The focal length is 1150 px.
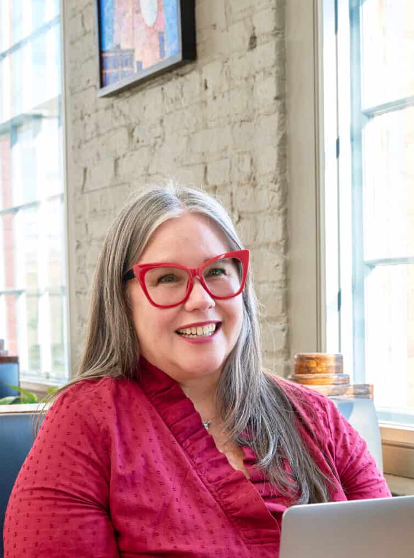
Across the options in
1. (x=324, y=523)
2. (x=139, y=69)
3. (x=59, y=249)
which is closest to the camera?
(x=324, y=523)

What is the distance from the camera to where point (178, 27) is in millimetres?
3417

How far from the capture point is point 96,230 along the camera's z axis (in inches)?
161

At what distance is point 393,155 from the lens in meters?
2.74

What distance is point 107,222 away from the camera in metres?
4.01

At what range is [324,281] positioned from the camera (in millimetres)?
2809

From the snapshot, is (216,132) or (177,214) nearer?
(177,214)

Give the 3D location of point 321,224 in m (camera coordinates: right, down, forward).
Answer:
(0.27, -0.13, 2.82)

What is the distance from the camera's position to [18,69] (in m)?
5.17

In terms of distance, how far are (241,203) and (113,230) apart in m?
1.33

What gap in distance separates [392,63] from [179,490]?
1.45 m

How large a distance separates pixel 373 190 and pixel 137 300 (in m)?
1.17

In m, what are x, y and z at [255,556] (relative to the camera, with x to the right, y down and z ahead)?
(0.07, 0.39, 1.59)

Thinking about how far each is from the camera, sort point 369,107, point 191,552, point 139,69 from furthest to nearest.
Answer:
point 139,69 → point 369,107 → point 191,552

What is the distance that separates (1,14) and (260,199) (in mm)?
2751

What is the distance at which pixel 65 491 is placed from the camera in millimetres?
1558

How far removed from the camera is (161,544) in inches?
61.6

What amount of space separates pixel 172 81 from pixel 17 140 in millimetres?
1773

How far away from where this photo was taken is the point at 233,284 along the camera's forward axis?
182 cm

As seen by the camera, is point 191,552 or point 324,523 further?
point 191,552

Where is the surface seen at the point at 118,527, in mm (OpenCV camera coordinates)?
(-123, 346, 1585)

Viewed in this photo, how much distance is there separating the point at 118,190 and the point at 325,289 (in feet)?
4.29

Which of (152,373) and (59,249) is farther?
(59,249)
